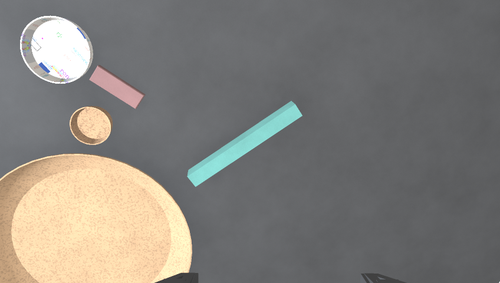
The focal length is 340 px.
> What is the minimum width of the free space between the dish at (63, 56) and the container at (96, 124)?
2.8 centimetres
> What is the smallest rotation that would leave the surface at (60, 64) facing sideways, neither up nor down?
90 degrees
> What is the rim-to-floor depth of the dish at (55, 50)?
1.5 centimetres
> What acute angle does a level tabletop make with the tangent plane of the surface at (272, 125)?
0 degrees
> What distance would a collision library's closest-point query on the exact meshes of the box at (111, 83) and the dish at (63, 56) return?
0.6 centimetres
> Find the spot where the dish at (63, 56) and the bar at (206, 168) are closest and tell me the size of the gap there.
15.2 centimetres
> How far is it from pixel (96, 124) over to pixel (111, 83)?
5.0 centimetres
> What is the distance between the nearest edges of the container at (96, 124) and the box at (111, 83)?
2.0 centimetres
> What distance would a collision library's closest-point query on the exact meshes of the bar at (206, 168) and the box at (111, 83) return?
9.3 centimetres
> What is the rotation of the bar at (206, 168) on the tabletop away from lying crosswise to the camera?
34 degrees
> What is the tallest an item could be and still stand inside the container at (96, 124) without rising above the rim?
1.3 centimetres
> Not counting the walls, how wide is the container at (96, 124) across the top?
4.0 centimetres
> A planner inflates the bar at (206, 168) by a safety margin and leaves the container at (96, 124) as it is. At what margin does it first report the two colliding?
9.5 centimetres
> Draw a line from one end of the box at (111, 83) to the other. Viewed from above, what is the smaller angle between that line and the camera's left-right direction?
36 degrees
